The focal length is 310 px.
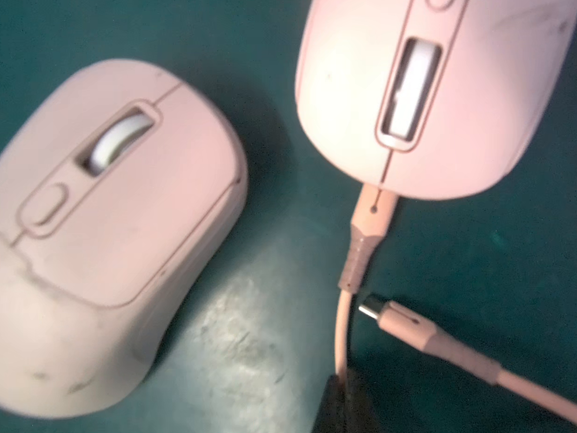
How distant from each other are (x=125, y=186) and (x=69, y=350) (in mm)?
39

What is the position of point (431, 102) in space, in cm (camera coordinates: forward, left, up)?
(6.8, -3.3, 2.5)

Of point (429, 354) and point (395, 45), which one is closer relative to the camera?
point (395, 45)

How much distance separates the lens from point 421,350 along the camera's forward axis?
9.1cm

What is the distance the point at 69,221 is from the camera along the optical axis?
3.32 inches

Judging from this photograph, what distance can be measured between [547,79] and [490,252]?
0.045 metres

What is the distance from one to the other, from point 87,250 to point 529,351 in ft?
0.399

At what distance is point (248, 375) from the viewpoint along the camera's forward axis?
107 mm

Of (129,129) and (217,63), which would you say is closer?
(129,129)

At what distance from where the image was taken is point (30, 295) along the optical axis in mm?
85

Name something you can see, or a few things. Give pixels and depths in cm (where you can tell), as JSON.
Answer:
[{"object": "pink plug", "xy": [371, 212], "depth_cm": 8.8}, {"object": "matching cable", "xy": [343, 337]}, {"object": "green mat", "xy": [565, 269], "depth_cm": 7.9}]

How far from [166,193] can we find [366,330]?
6.8 centimetres

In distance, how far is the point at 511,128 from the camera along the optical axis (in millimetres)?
66

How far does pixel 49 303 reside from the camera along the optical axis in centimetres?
8.4

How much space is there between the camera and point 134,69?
0.303 feet

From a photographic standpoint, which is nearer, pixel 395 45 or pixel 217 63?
pixel 395 45

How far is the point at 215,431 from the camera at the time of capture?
11.1 cm

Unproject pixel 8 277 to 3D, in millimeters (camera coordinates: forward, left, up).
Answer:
(86, 65, -14)
